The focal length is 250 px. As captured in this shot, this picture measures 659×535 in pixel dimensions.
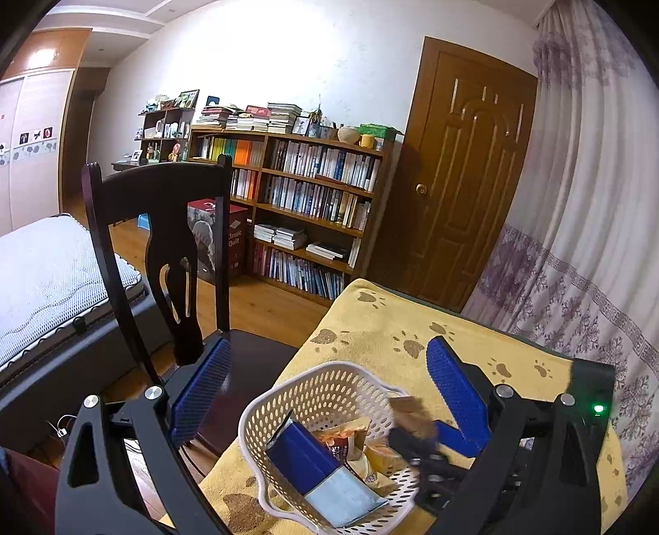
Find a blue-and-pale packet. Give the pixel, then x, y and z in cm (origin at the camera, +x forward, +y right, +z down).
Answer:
(313, 465), at (16.7, -1.1, 16.5)

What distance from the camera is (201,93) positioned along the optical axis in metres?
1.80

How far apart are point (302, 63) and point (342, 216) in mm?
1278

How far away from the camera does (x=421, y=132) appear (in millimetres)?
1411

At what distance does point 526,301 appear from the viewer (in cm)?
102.9

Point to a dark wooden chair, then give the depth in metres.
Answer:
[164, 230], 0.471 metres

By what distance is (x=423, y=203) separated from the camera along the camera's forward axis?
1585mm

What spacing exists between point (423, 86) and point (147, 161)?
8.815 feet

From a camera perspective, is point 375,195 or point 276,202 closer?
point 375,195

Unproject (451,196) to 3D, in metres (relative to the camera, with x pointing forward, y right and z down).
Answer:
(1.505, 0.832, -0.486)

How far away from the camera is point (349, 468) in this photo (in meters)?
0.18

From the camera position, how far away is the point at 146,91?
2.01 meters

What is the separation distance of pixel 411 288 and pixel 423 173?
838mm

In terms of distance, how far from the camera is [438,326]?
500 mm

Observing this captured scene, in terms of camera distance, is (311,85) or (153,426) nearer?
(153,426)

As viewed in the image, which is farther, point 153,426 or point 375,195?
point 375,195

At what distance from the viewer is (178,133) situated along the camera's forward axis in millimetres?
1931

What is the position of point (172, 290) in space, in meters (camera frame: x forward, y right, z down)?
(0.536, -0.375, 0.052)

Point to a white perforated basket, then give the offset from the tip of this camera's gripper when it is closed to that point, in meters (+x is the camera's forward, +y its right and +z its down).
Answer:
(288, 395), offset (0.087, -0.036, 0.085)

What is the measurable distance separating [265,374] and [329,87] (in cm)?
182.2
